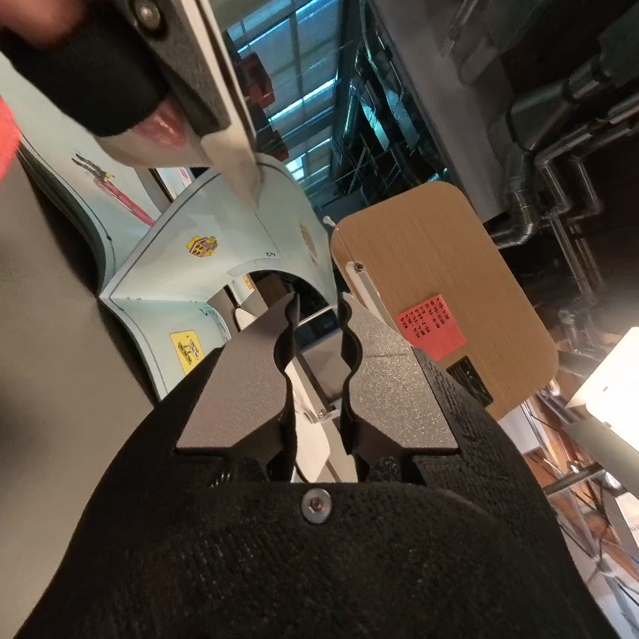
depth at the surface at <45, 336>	0.11 m
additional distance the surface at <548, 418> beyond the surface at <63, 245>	3.84 m
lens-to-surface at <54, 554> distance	0.08 m
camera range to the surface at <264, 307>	0.51 m
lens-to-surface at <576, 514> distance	4.73 m
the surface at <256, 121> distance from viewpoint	3.75 m
